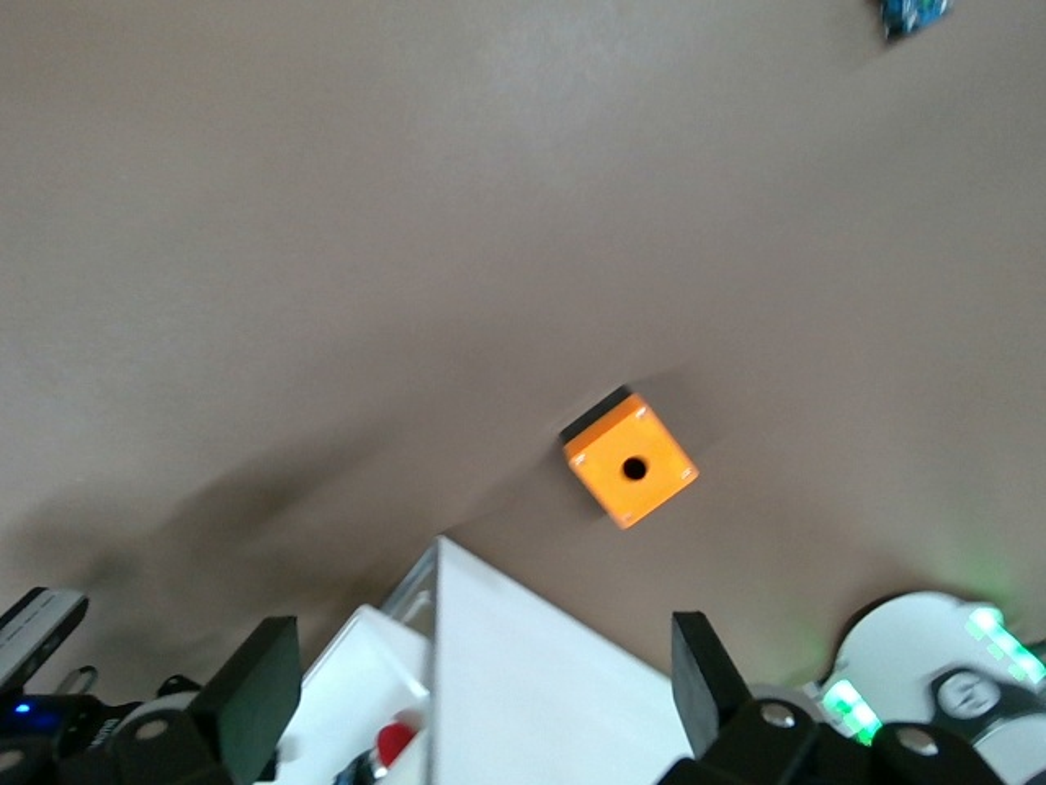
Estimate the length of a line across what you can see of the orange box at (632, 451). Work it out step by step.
Real span ≈ 7.5 cm
Opposite edges: (587, 486), (664, 428)
Apparent span = sqrt((664 - 587)^2 + (486 - 428)^2) = 96 px
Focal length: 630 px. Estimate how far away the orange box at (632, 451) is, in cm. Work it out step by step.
Depth = focal length * real span / apparent span = 630 * 7.5 / 96 = 49.2 cm
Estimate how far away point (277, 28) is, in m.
0.441
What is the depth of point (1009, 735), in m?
0.480
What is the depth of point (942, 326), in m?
0.546
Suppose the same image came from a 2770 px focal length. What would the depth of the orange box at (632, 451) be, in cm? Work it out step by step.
Depth = focal length * real span / apparent span = 2770 * 7.5 / 96 = 216.4 cm
